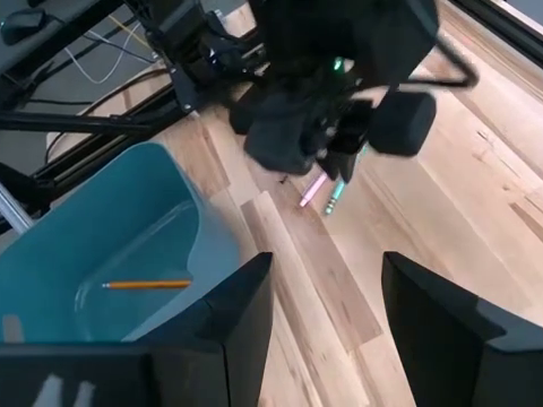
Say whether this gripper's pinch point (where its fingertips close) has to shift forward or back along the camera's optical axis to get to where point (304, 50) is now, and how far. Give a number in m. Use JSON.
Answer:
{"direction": "forward", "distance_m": 0.146}

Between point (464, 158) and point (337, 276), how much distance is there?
20.0 centimetres

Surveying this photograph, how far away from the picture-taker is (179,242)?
0.518m

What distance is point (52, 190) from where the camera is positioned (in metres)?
0.666

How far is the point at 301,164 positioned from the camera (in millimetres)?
274

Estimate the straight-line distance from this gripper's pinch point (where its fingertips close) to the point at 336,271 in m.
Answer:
0.316

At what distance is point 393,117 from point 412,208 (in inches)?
6.59

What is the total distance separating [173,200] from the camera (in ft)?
1.742

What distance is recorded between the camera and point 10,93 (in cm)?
276.8

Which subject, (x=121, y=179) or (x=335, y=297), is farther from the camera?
(x=121, y=179)

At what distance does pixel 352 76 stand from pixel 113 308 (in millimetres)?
447

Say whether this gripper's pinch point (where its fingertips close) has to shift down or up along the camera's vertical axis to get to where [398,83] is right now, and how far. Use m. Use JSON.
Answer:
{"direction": "up", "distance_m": 0.093}

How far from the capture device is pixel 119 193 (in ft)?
1.610

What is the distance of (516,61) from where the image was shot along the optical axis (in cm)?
43.5

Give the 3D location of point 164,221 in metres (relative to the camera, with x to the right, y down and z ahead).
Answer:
(-0.153, 0.025, 0.540)

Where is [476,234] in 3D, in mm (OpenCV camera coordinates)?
(215, 33, 370)

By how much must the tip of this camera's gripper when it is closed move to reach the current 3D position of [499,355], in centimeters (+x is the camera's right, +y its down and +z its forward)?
(1.6, 0.4, -5.6)

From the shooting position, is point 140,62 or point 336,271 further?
point 140,62

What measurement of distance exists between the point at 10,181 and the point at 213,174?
34.0cm

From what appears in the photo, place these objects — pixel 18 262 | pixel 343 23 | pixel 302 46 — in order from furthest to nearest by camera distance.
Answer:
pixel 18 262 > pixel 302 46 > pixel 343 23

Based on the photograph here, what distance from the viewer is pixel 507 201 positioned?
37.1 centimetres

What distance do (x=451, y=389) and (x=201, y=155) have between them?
544mm

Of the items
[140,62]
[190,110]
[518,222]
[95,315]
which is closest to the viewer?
[518,222]

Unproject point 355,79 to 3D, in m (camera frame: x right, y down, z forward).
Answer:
(0.054, -0.079, 0.231)

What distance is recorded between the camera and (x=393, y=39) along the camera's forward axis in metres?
0.203

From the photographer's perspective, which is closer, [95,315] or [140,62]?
[95,315]

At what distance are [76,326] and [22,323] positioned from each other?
0.225 feet
